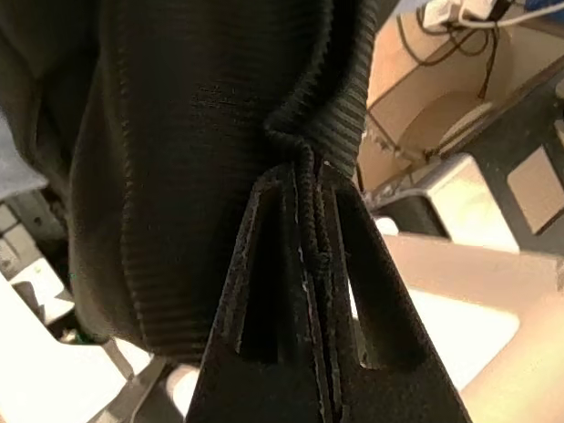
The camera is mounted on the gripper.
Query: What's the range from the camera to the surface at (26, 175)?
[A] 15.6 centimeters
[B] 8.9 centimeters
[C] 48.5 centimeters
[D] 27.6 centimeters
Result: [D] 27.6 centimeters
Query: How far back from the lens is the surface at (478, 191)?
[A] 343.4 centimeters
[B] 90.9 centimeters
[C] 176.7 centimeters
[D] 46.7 centimeters
Result: [D] 46.7 centimeters
Query: How far off is the surface at (405, 99) from whoever took this picture?
[A] 508.9 centimeters
[B] 266.6 centimeters
[C] 139.7 centimeters
Result: [C] 139.7 centimeters
Query: Checking: how far is the surface at (19, 210) from my camera right now?
[A] 25.7 centimeters
[B] 67.1 centimeters
[C] 41.5 centimeters
[D] 15.9 centimeters
Result: [B] 67.1 centimeters
Query: For the surface at (78, 29) and the surface at (504, 132), which is farther from the camera?
[A] the surface at (504, 132)
[B] the surface at (78, 29)
Result: [A] the surface at (504, 132)
Query: Any idea how far the surface at (78, 29) is from the surface at (478, 191)?
[A] 14.5 centimeters
[B] 34.8 centimeters
[C] 22.4 centimeters
Result: [B] 34.8 centimeters
